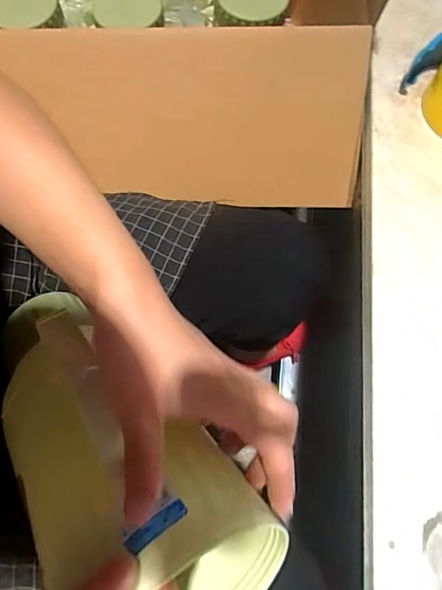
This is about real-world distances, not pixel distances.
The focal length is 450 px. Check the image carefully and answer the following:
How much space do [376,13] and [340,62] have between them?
0.067 meters

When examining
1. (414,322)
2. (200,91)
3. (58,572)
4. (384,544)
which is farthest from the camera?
(200,91)

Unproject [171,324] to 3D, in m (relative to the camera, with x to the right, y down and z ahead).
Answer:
(-0.031, 0.015, 0.268)

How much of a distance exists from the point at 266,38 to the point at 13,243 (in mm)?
352

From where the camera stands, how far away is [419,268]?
47.4 centimetres

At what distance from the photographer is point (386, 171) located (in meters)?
0.489

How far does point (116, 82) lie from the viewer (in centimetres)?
52.2

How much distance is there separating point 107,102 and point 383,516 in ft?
1.738

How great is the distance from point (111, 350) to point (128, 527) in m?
0.089

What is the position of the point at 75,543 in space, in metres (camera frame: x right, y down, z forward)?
(-0.083, 0.135, 0.265)

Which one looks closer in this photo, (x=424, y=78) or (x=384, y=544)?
(x=384, y=544)

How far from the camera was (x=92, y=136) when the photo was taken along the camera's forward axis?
583 mm

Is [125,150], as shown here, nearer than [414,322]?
No

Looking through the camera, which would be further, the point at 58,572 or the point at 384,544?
the point at 384,544

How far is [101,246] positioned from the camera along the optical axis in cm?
27.0

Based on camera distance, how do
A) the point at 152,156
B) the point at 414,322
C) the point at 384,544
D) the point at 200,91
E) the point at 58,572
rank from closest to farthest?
the point at 58,572 → the point at 384,544 → the point at 414,322 → the point at 200,91 → the point at 152,156

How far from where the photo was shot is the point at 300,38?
18.63 inches

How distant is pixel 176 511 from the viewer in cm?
25.0

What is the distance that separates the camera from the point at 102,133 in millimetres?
581

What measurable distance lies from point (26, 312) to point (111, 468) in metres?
0.196

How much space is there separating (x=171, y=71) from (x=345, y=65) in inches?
7.83

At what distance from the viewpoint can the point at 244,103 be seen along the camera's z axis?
528mm

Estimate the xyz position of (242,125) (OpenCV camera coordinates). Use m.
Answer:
(0.026, -0.218, 0.551)
